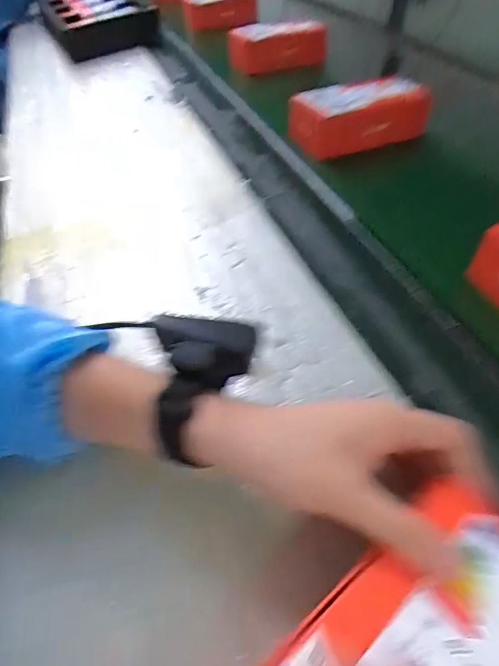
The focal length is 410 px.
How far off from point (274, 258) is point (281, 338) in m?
0.108

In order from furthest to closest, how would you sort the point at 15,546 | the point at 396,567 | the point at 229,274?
the point at 229,274 → the point at 15,546 → the point at 396,567

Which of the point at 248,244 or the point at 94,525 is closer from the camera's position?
the point at 94,525

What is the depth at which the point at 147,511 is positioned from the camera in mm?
280

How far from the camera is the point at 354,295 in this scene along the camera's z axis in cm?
39.3

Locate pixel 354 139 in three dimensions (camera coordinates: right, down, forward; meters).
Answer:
(0.145, -0.265, 0.564)

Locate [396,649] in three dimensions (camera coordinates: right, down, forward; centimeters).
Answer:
(6.2, 13.4, 17.3)

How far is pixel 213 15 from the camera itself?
1.046 m

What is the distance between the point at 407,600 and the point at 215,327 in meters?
0.177

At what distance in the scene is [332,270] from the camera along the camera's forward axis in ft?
1.369

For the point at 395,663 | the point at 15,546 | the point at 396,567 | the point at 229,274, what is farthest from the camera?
the point at 229,274

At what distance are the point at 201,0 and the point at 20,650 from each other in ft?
4.137

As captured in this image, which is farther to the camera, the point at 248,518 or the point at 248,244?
the point at 248,244

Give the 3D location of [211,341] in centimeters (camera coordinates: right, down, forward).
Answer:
(-2.5, 0.6, 26.6)

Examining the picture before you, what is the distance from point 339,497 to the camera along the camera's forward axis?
0.201m

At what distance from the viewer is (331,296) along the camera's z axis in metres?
0.401

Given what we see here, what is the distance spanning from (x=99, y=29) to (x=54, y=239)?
0.776m

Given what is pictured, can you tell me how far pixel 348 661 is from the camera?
0.173m

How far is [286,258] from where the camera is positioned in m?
0.428

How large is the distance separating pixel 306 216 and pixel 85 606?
1.358ft

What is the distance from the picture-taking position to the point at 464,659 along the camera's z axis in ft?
0.555

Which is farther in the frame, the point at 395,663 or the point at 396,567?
the point at 396,567

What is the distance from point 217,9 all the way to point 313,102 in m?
0.674
